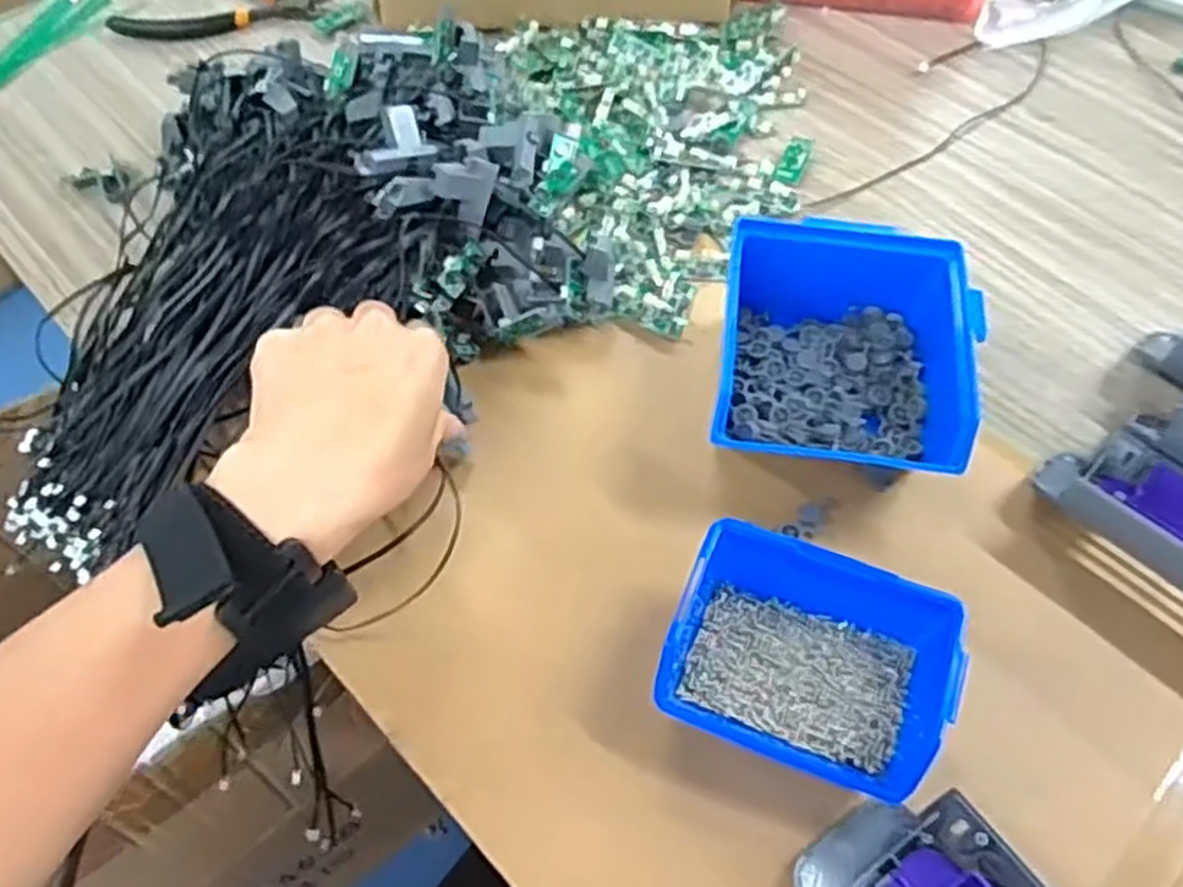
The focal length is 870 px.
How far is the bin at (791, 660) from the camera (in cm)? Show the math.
Endpoints: (676, 608), (958, 717)
True span ~ 12.4 cm
Span in pixels = sqrt((958 - 676)**2 + (717 - 608)**2) = 302 px
Distance = focal length * true span / span in pixels = 870 * 12.4 / 302 = 35.7 cm
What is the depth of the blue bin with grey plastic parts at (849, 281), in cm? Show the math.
Endpoints: (725, 306), (988, 334)
True span ~ 13.0 cm
Span in pixels = sqrt((988 - 725)**2 + (334 - 306)**2) = 264 px
Distance = focal length * true span / span in pixels = 870 * 13.0 / 264 = 42.8 cm
